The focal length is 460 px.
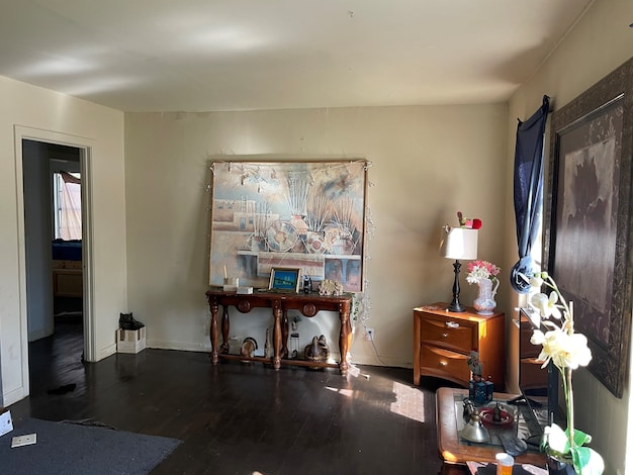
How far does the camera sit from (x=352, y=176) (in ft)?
14.1

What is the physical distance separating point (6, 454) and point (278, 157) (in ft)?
10.2

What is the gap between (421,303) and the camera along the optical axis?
4.28m

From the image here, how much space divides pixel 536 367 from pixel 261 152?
329 cm

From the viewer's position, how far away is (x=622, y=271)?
1.59 meters

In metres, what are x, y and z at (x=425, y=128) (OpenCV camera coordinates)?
(1.00, -1.00, 4.18)

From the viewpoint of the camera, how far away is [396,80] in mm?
3371

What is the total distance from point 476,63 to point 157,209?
3.37 m

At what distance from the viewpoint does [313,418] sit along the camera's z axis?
3264mm

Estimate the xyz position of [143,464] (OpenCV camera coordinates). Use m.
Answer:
(-1.01, 1.33, 2.66)

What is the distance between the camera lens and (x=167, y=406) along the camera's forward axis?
345 cm

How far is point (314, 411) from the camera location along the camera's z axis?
3375mm

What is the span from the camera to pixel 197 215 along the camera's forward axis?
4.70 metres

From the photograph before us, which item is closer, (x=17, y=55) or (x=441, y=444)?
(x=441, y=444)

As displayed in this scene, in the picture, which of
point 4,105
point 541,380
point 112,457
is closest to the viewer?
point 541,380

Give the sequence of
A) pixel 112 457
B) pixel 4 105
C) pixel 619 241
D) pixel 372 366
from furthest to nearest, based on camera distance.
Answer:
pixel 372 366
pixel 4 105
pixel 112 457
pixel 619 241

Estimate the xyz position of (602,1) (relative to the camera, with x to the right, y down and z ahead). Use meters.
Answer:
(1.22, -1.01, 1.94)

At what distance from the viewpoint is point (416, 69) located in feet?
10.2

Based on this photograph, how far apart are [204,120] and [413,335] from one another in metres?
2.95

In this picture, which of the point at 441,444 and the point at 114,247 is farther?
the point at 114,247

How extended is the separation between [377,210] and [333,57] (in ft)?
5.84

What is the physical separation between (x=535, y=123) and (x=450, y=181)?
1419mm
